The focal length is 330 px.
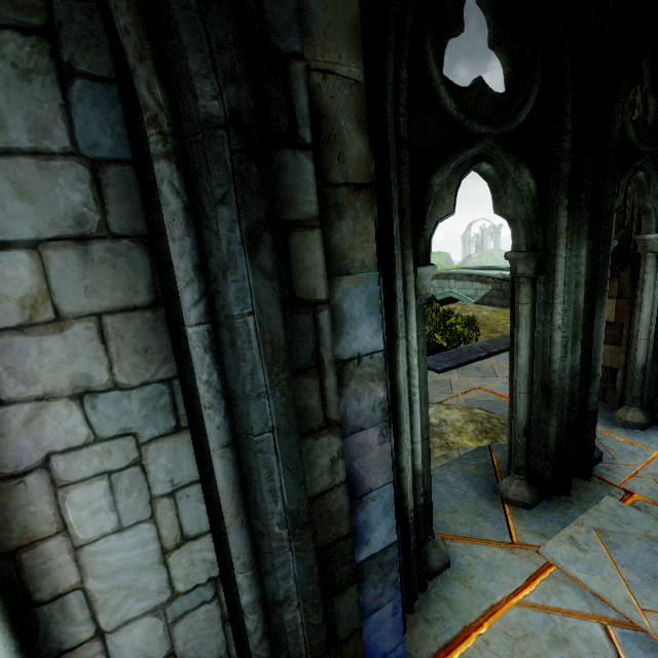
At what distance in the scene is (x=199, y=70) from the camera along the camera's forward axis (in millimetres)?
940

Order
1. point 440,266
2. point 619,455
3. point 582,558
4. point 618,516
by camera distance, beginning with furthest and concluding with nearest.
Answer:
point 440,266 > point 619,455 > point 618,516 > point 582,558

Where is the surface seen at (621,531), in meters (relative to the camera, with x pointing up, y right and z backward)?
(-1.58, 2.29, -2.58)

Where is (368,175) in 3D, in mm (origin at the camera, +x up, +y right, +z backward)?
(602, 155, -1288)

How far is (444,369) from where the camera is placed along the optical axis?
20.2 ft

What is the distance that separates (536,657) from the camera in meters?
1.87

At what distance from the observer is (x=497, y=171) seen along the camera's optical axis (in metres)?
2.20

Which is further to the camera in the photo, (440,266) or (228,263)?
(440,266)

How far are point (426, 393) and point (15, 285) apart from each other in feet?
6.73

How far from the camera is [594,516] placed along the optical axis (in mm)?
2732

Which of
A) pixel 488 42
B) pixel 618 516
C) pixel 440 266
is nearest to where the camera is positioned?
pixel 488 42

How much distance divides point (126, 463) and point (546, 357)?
2991 mm

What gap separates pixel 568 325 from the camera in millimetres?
2633

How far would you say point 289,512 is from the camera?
49.5 inches

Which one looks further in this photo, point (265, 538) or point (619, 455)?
point (619, 455)

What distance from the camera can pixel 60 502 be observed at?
1.03 m

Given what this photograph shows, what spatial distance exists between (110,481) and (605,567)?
125 inches

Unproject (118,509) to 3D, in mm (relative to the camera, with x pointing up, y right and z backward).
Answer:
(-609, -710, -1110)

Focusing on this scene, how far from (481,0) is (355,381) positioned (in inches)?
96.4

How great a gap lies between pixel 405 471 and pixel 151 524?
52.2 inches

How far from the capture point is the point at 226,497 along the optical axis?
1191 mm

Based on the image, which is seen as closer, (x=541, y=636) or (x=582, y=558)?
(x=541, y=636)

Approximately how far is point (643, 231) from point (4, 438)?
17.0 ft
